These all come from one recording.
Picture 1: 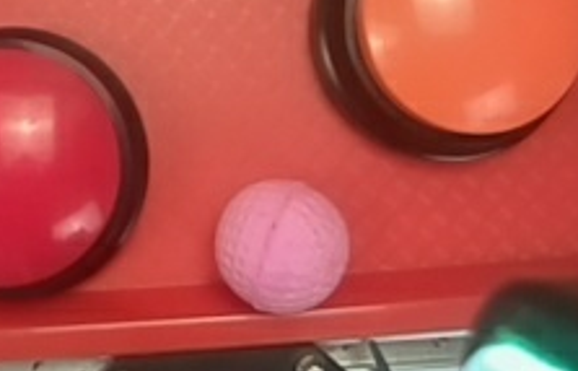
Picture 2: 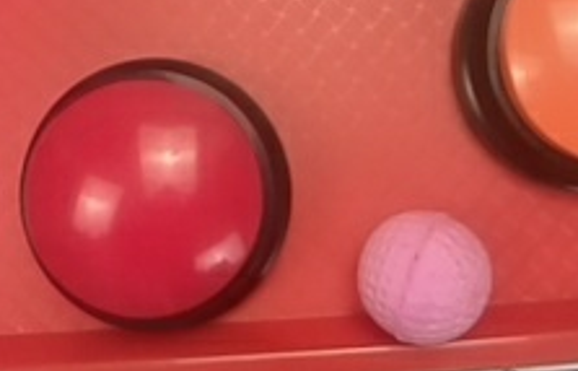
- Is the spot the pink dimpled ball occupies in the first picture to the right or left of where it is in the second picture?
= left
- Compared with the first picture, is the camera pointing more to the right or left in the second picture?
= left
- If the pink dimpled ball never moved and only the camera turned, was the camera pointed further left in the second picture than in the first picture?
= yes
